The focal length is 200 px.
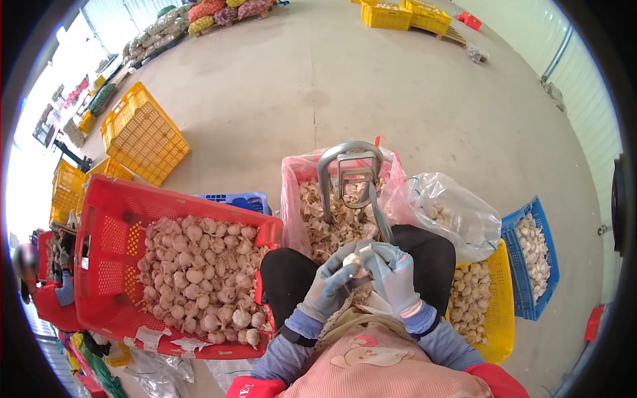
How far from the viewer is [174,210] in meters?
0.532

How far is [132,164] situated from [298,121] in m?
0.972

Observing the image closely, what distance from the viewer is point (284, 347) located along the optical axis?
294mm

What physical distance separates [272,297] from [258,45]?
5.986 feet

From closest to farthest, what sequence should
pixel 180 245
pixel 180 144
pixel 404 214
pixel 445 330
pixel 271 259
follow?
pixel 445 330, pixel 271 259, pixel 180 245, pixel 404 214, pixel 180 144

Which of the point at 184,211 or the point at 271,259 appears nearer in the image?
the point at 271,259

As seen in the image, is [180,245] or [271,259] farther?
[180,245]

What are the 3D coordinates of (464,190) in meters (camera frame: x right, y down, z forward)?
(0.436, -0.043, 0.482)

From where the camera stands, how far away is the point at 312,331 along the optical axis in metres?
0.316

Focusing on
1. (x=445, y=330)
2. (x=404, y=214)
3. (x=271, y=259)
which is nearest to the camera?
(x=445, y=330)

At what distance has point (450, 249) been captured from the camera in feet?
1.310

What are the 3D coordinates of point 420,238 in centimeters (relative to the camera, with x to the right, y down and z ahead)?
(26.7, 8.4, 46.8)

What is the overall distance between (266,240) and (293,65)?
1367mm

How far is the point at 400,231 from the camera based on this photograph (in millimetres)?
641

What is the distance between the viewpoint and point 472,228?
0.562 m

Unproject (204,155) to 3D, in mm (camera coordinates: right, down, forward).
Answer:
(-670, -300, 1068)

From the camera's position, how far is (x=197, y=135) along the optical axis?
3.625 feet

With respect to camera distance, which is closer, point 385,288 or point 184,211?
point 385,288

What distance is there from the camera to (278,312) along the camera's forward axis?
0.423 meters

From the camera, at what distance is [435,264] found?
1.329 feet

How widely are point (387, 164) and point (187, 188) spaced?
1020 millimetres

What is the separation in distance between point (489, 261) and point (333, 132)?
40.50 inches

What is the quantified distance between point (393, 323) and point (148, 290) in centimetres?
69.7
